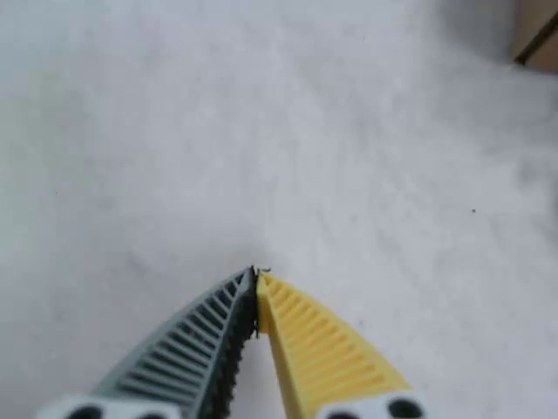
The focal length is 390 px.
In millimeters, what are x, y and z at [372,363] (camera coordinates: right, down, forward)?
(21, 35, 90)

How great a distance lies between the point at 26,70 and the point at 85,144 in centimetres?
4.2

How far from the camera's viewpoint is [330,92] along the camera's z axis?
0.156 meters

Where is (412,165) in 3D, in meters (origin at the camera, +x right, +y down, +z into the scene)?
(0.051, -0.017, 0.150)

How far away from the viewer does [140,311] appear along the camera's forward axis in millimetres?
146

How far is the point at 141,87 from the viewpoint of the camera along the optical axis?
6.34 inches

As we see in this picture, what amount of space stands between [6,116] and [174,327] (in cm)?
12.4

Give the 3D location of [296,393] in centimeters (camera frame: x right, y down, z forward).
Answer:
(0.4, 3.8, 8.3)

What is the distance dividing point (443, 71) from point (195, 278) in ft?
0.408

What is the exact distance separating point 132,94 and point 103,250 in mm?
63

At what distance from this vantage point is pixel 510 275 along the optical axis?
0.467 ft

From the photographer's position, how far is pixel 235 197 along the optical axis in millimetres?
152

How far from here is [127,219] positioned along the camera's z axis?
0.153 meters

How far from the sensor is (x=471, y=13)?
0.155 metres

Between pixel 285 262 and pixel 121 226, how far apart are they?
6.5 centimetres

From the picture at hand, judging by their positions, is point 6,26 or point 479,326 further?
point 6,26

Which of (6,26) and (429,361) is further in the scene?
(6,26)

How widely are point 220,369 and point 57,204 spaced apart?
106mm

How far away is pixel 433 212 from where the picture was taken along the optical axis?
0.147 metres

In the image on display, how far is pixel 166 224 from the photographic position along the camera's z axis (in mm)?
151
